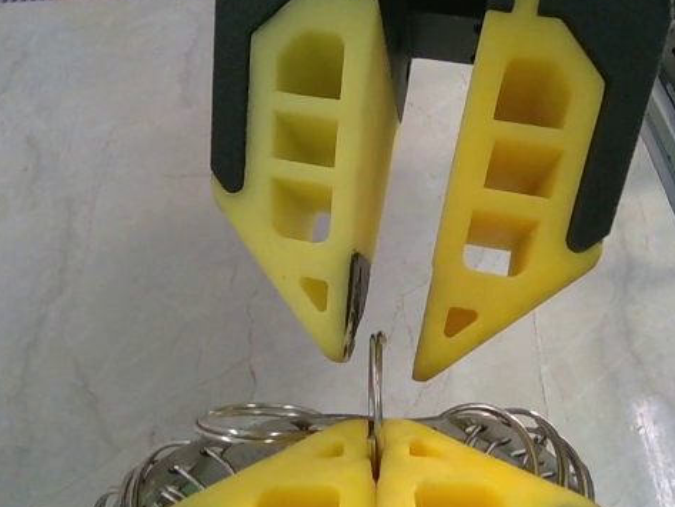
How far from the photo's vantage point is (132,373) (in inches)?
11.76

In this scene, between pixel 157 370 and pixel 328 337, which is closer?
pixel 328 337

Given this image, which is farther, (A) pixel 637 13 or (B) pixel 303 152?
(B) pixel 303 152

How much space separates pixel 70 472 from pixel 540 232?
0.857ft

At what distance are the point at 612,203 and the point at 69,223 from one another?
14.52 inches

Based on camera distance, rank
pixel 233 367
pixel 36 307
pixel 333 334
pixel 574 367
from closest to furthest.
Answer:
1. pixel 333 334
2. pixel 574 367
3. pixel 233 367
4. pixel 36 307

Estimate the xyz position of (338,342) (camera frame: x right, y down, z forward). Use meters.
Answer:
(0.000, 0.016, 0.099)

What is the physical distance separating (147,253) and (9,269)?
0.09 meters

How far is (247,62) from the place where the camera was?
9.2 cm

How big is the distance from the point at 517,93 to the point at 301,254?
0.147 feet

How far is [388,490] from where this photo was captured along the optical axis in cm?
6.9

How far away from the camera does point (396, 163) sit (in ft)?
1.23

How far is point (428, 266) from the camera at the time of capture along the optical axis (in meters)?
0.32

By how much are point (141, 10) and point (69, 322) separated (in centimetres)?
38.2

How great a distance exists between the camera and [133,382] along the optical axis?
29.5 cm

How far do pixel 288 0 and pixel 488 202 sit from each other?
0.148ft

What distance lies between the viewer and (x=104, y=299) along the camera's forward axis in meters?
0.33

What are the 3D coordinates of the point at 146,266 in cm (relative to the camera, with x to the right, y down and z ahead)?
(-11.5, 0.8, 34.6)

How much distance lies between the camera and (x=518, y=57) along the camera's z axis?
8.2 cm

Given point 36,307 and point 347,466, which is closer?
point 347,466

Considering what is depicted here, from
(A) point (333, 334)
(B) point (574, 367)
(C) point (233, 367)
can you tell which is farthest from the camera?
(C) point (233, 367)

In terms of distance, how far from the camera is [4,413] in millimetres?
293

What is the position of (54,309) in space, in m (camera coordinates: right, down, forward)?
(-0.163, 0.032, 0.334)
